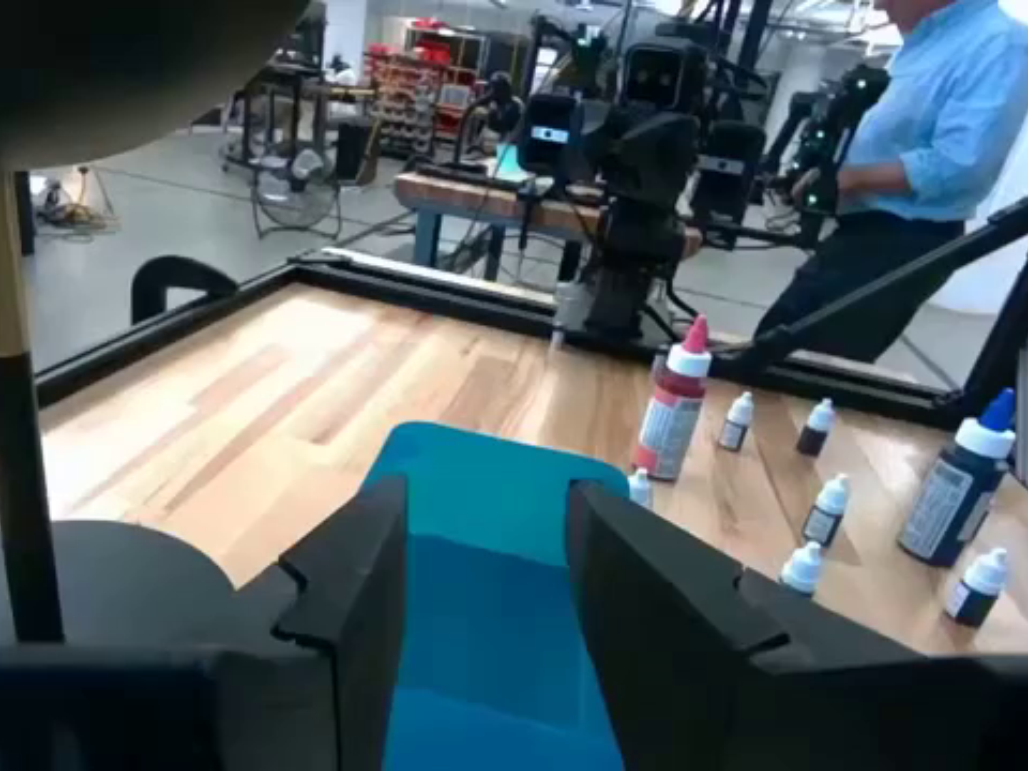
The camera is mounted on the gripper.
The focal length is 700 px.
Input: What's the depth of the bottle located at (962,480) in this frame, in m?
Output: The bottle located at (962,480) is at a depth of 0.430 metres.
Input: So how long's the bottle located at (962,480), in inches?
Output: The overall length of the bottle located at (962,480) works out to 4.7 inches.
